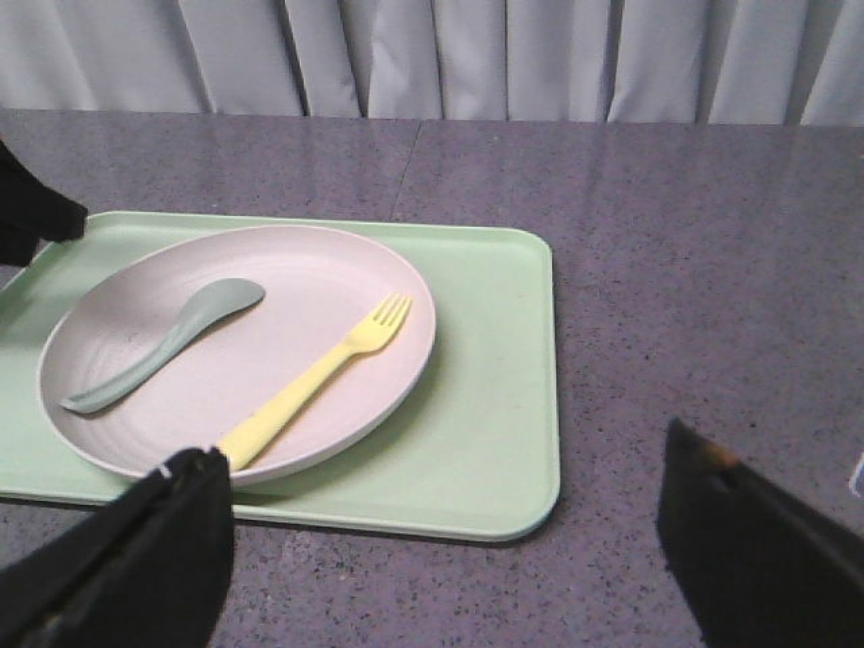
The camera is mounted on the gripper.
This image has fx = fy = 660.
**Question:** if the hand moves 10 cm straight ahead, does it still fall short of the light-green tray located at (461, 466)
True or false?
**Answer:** true

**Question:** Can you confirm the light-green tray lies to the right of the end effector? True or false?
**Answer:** true

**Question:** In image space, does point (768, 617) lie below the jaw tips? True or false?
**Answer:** True.

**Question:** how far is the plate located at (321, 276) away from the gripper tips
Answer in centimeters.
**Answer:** From the fingertips, the distance to the plate comes to 36.7 cm.

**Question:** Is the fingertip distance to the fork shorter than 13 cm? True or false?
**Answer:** false

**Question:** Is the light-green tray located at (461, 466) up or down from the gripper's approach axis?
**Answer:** In gripper coordinates, pointing straight at the light-green tray located at (461, 466) requires the gripper to move down.

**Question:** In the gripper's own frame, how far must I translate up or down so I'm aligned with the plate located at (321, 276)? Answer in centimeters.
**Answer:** In the gripper's own frame, the vertical correction needed to align with the plate located at (321, 276) is 7.3 cm down.

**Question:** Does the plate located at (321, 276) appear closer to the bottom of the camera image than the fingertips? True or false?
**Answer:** False.

